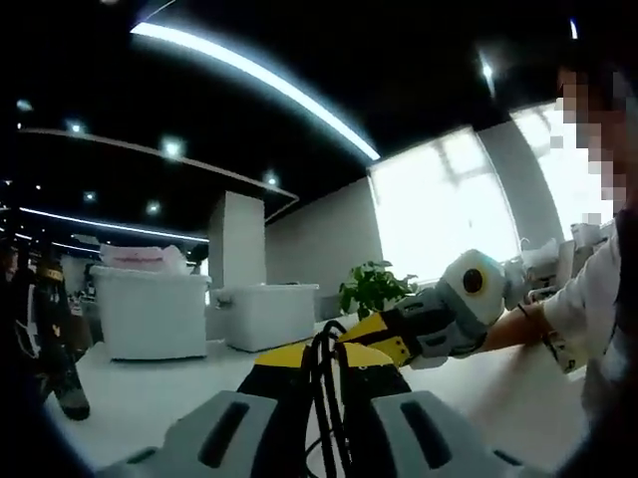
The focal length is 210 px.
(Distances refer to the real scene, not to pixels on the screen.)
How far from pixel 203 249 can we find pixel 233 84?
469.0cm

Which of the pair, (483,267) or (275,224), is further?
(275,224)

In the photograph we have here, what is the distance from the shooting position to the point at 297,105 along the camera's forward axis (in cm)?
203.0

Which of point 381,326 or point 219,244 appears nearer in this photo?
point 381,326

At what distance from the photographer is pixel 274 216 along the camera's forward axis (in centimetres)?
457.1

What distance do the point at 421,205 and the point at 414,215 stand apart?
0.542 feet

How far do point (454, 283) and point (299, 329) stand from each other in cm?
75.0

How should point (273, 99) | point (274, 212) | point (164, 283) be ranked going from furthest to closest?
1. point (274, 212)
2. point (273, 99)
3. point (164, 283)

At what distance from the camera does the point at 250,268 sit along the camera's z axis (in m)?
2.953

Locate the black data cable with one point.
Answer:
(331,402)

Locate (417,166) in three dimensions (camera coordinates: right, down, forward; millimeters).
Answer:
(1275, -1065, 2620)

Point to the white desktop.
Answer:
(150, 393)

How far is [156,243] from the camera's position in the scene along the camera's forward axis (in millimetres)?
4297

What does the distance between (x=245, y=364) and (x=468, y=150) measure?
10.067 ft

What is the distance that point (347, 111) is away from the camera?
7.150 ft

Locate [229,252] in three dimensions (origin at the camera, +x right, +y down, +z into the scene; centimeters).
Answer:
(-136.1, 13.8, 274.9)

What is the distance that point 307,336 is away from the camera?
844mm

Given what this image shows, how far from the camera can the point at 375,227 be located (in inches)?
115.25

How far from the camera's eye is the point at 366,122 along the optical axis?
2381 millimetres

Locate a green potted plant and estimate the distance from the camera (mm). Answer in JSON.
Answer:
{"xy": [374, 286], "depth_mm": 965}
